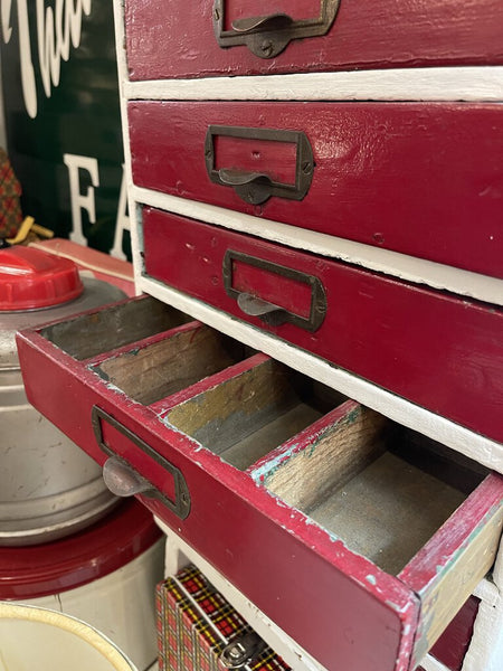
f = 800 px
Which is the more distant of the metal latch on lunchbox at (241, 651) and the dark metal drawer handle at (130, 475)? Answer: the metal latch on lunchbox
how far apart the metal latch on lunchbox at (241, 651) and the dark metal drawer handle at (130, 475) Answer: about 0.210 m
